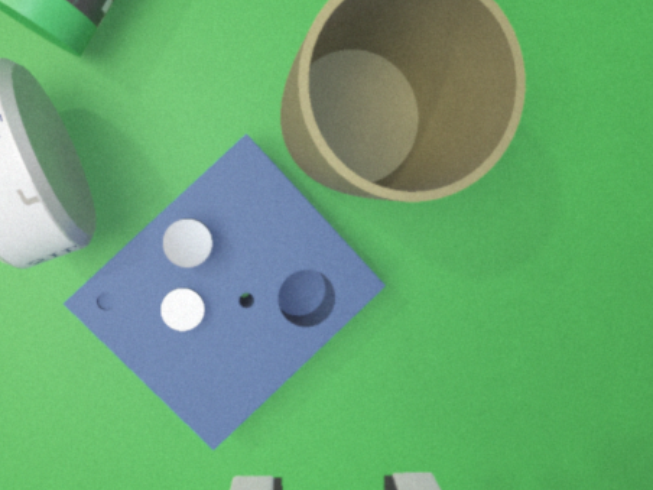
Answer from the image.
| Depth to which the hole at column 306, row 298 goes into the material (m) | 0.028 m |
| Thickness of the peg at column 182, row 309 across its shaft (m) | 0.019 m |
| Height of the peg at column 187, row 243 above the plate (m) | 0.015 m |
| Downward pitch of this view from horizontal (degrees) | 78° |
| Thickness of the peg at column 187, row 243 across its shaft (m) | 0.021 m |
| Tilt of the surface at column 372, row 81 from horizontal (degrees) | 0° |
